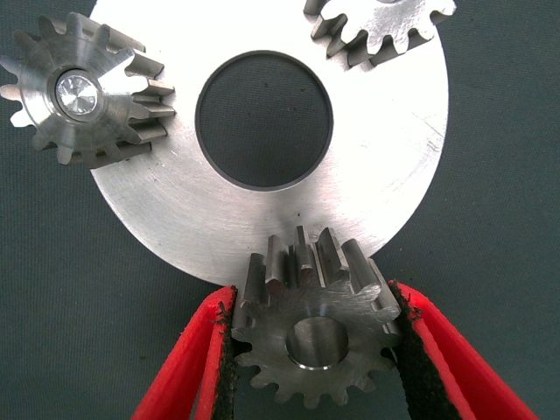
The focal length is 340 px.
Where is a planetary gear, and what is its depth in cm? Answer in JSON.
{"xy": [376, 31], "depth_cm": 9.3}
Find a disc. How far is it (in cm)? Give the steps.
Location: (203, 220)
Edges: (154, 142), (443, 142)
Size in pixels = 443 - 154 = 289 px
True size ≈ 11.1 cm
Depth = focal length * true size / size in pixels = 340 * 11.1 / 289 = 13.1 cm
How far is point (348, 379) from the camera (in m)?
0.084
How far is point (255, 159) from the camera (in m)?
0.135
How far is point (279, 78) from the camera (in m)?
0.126
